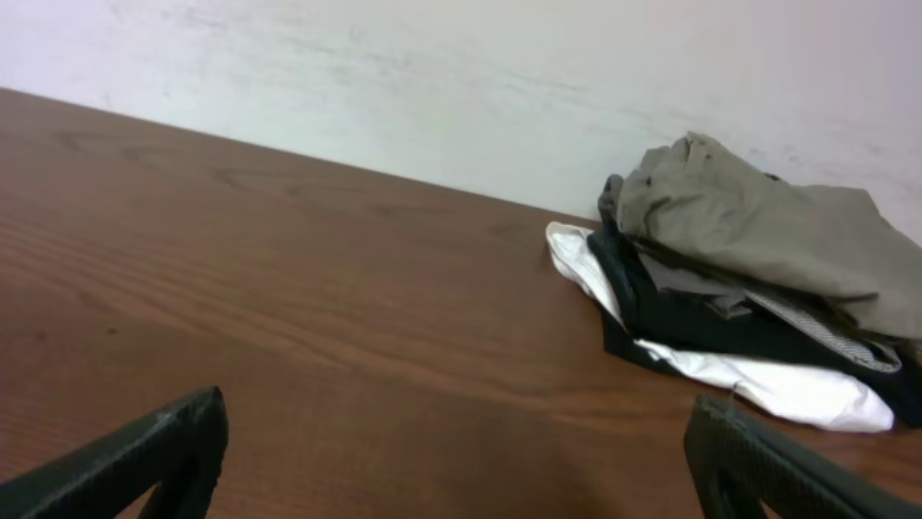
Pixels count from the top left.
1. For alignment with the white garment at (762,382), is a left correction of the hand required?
nope
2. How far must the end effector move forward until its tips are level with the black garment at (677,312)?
~23.6 cm
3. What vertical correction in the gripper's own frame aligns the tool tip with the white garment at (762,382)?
down by 16.5 cm
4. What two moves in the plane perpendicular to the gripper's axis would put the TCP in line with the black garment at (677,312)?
right by 16.8 cm, down by 11.5 cm
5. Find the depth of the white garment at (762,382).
~35.7 cm
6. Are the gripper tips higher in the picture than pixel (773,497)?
yep
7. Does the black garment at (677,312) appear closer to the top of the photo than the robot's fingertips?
yep
